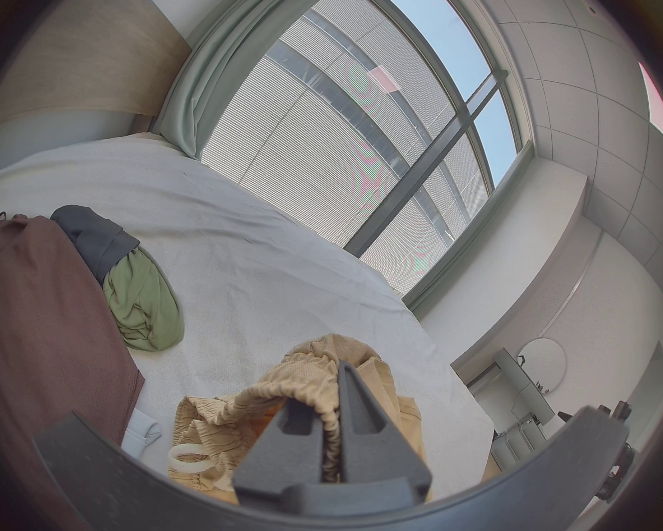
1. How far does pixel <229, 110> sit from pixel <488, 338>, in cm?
approx. 294 centimetres
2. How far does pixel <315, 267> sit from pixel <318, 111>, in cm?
approx. 95 centimetres
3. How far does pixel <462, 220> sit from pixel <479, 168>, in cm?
approx. 60 centimetres
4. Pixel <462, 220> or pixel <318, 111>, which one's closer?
pixel <318, 111>
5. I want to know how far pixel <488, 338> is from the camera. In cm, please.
approx. 161 centimetres
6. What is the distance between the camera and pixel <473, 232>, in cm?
approx. 169 centimetres
